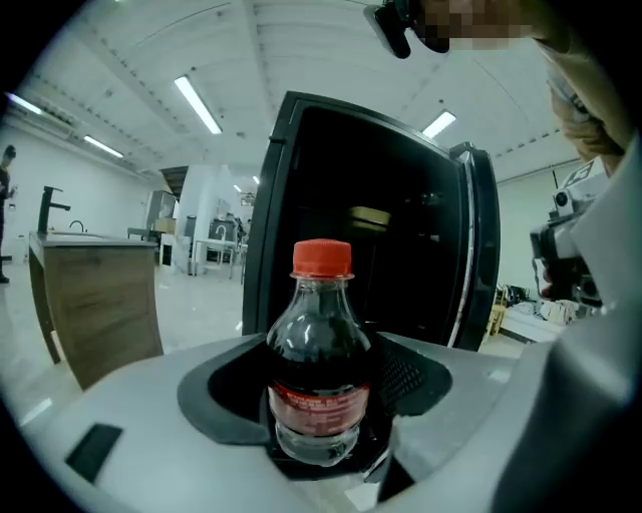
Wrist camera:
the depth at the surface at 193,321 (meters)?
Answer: about 1.13 m
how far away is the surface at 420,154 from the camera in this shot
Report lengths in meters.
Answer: about 0.23 m
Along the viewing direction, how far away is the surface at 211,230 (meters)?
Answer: about 2.91 m
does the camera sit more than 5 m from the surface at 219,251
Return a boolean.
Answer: false
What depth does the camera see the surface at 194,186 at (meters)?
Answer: about 2.87 m
